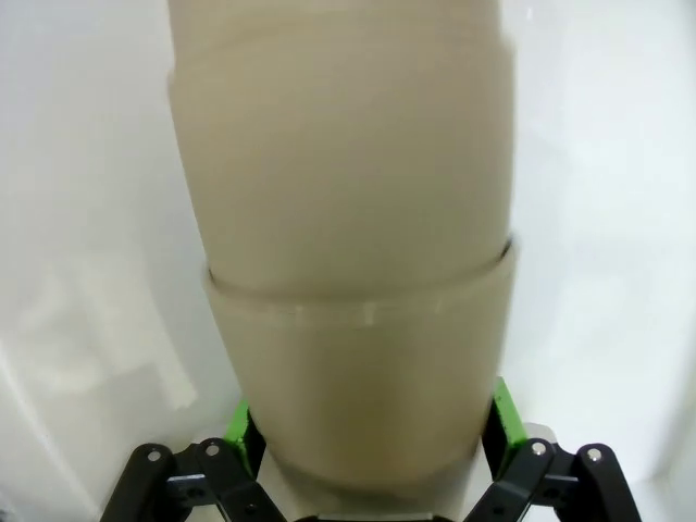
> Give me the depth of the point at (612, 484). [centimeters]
6.8 cm
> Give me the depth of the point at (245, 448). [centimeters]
9.9 cm
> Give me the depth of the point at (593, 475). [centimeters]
7.2 cm
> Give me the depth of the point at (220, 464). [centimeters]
8.6 cm
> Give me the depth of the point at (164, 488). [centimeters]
8.0 cm
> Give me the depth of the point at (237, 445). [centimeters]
9.7 cm
